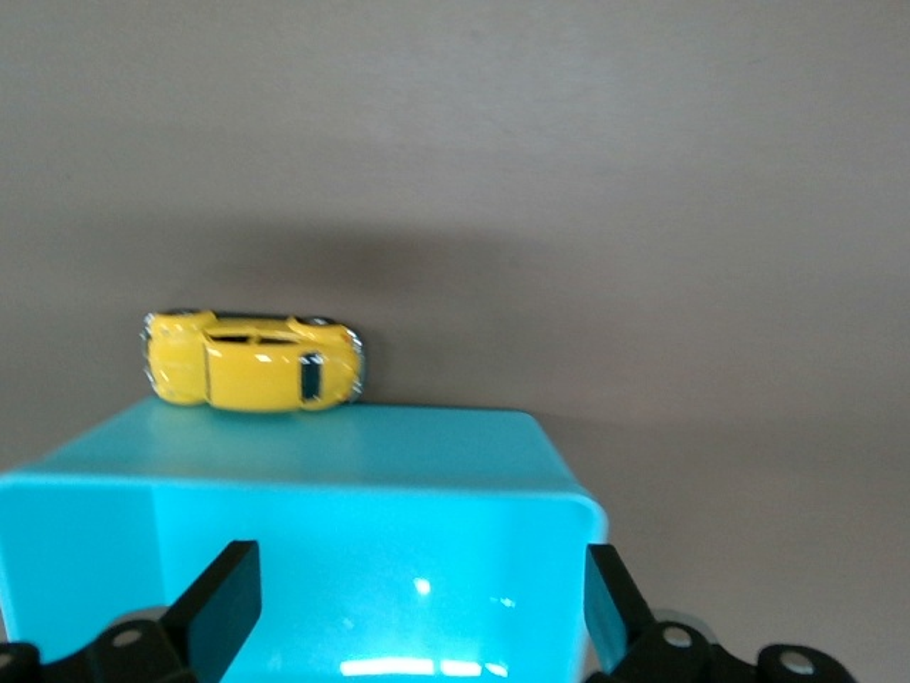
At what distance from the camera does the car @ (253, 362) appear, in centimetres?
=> 26.3 cm
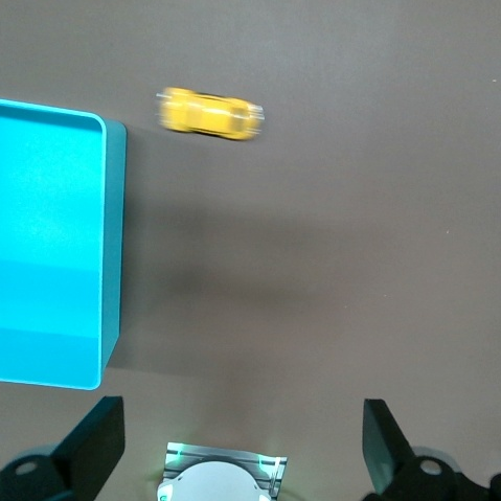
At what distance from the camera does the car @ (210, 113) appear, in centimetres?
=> 48.6 cm
